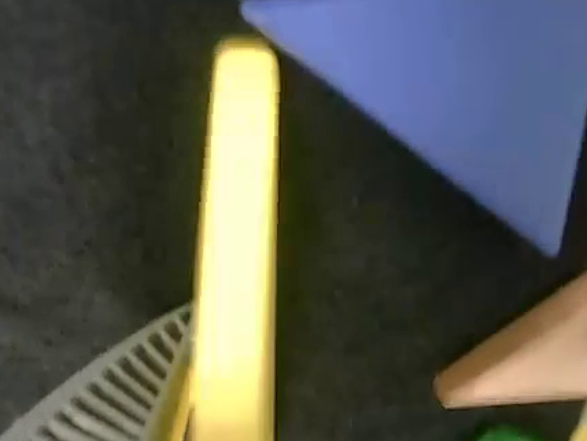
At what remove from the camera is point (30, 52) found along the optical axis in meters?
0.083

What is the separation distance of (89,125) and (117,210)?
0.015 meters

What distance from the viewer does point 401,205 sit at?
105 millimetres

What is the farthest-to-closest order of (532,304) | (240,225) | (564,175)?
(532,304) → (564,175) → (240,225)

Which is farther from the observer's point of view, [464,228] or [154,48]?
[464,228]

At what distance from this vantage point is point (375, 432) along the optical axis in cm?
13.4

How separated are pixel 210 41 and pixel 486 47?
1.46 inches

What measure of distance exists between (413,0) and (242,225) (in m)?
0.036

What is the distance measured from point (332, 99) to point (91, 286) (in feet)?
0.169

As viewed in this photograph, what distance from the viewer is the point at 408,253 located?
0.361ft

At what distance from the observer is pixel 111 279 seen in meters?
0.105

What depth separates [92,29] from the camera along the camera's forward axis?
0.083 m

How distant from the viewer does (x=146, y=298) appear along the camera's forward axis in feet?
0.356

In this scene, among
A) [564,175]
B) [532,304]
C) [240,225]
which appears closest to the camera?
[240,225]

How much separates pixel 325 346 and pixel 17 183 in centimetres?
6.2

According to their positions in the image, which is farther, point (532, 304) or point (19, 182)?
point (532, 304)

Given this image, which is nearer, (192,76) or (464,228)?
(192,76)

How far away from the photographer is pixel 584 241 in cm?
11.4

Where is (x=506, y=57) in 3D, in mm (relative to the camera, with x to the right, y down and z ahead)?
(28, -22, 87)

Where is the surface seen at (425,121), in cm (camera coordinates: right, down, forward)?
(1.9, -1.4, 9.0)

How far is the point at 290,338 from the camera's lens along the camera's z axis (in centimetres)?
11.7

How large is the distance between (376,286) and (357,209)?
0.017 m

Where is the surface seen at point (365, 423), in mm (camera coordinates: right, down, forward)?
(15, 42, 132)
